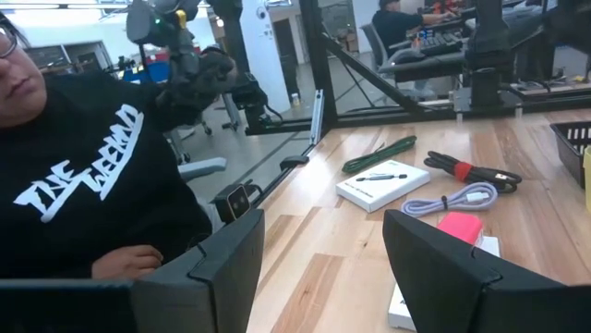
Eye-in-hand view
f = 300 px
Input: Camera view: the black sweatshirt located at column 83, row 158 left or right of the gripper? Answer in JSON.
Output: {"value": "left"}
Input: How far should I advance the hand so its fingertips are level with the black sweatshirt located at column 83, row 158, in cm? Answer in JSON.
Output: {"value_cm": 30.4}
